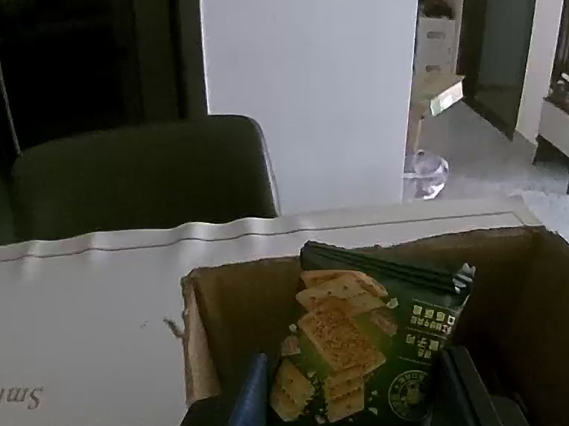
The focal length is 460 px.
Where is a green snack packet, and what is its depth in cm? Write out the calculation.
Position in the image: (351, 387)
Opposite edges: (275, 375), (430, 413)
Size in the image = sqrt((430 - 275)^2 + (413 - 375)^2) = 160 px
Actual size: about 4.1 cm
Distance = focal length * actual size / size in the image = 460 * 4.1 / 160 = 11.8 cm
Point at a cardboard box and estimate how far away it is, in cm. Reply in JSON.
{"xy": [534, 327], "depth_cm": 31.6}
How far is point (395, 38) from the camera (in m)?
1.220
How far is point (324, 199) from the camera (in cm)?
148.4
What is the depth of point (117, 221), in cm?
54.4
